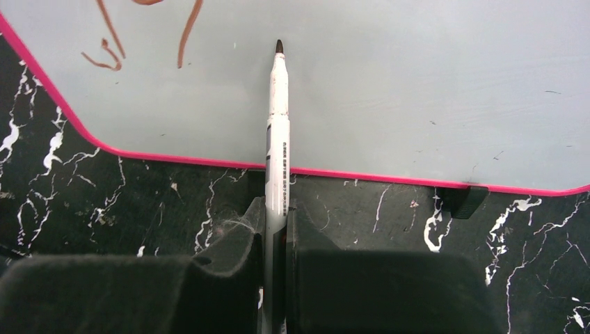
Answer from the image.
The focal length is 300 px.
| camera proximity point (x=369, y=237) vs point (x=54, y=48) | Point (x=54, y=48). |
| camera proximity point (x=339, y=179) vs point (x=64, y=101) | Point (x=64, y=101). |
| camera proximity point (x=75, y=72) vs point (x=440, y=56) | Point (x=440, y=56). |
